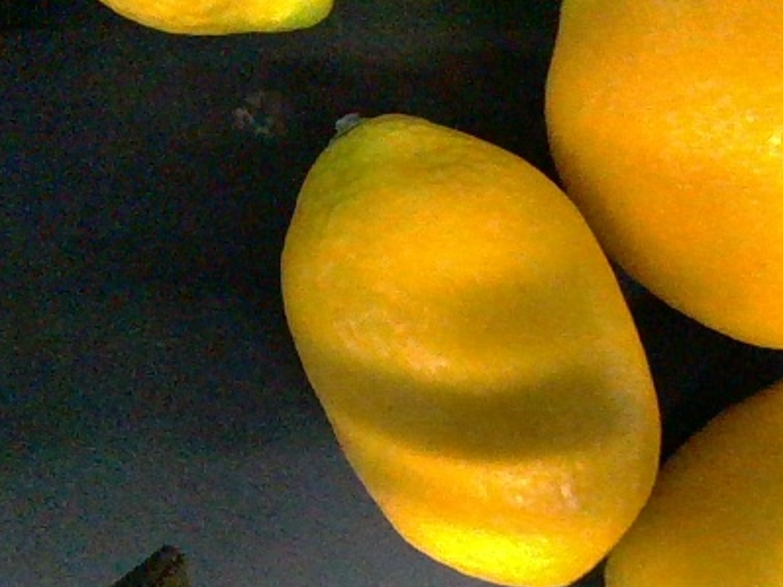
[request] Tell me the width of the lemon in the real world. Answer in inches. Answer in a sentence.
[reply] The physical width of the lemon comes out to 2.0 inches.
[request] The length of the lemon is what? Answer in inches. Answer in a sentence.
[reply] The real-world length of the lemon comes to approximately 3.2 inches.
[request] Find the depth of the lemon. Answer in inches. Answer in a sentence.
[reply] The distance from the camera to the lemon is 4.4 inches.
